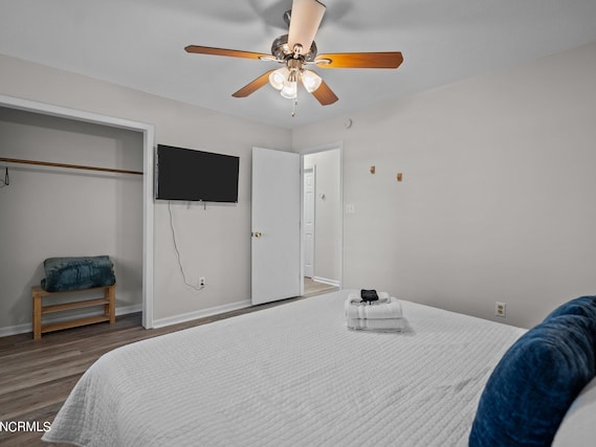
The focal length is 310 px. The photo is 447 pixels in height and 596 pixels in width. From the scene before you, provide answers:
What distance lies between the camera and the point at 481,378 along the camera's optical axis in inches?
49.0

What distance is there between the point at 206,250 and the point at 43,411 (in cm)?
206

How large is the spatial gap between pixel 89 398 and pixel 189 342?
434mm

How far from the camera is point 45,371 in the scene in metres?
2.37

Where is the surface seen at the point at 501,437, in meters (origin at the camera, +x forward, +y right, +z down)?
(0.71, 0.46, 0.48)

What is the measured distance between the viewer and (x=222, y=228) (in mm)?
3854

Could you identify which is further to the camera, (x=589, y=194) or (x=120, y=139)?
(x=120, y=139)

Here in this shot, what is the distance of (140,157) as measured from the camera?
3873 mm

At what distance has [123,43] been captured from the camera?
7.51 feet

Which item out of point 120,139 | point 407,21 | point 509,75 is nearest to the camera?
point 407,21

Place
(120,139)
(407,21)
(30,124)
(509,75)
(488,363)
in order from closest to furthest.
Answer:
(488,363) → (407,21) → (509,75) → (30,124) → (120,139)

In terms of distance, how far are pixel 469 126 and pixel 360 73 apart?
109 centimetres

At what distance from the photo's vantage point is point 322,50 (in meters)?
2.37

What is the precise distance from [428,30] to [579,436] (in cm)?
231

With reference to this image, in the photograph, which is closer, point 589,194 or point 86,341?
point 589,194

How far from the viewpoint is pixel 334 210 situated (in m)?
5.55

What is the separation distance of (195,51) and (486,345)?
2228mm

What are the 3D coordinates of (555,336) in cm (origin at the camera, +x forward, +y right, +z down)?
(79, 64, 28)

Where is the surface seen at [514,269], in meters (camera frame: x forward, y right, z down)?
(2.61, 1.78, 0.38)

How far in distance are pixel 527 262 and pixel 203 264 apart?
317 centimetres

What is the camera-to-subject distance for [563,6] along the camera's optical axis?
6.20ft

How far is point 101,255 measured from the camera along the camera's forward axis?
11.7 feet

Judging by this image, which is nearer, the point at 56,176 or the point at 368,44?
the point at 368,44
